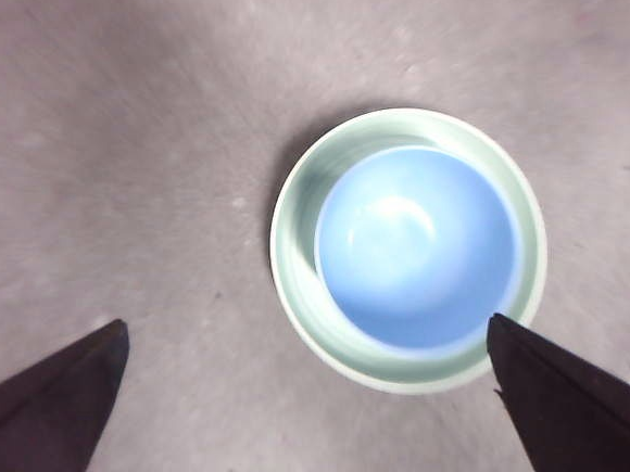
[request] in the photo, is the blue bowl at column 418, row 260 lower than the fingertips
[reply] No
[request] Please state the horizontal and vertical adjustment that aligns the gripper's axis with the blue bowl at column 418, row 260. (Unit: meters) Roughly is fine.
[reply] Right 0.08 m, down 0.09 m
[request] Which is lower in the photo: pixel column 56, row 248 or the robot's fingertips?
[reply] The robot's fingertips
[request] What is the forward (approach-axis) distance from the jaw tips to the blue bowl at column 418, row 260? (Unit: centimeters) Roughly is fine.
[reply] 23 cm
